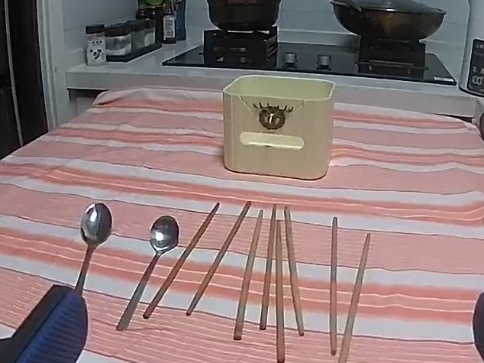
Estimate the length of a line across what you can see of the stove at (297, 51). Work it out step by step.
Real span ≈ 69.7 cm
Edges: (201, 45), (440, 62)
Apparent span = √((440 - 201)² + (62 - 45)²) = 240 px
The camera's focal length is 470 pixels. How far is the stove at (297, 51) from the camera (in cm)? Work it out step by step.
Depth = focal length × real span / apparent span = 470 × 69.7 / 240 = 136.5 cm
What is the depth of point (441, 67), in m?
1.232
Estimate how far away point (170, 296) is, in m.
0.440
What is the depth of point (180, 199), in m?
0.636
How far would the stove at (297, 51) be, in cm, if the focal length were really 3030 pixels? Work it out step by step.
Depth = focal length × real span / apparent span = 3030 × 69.7 / 240 = 880.0 cm
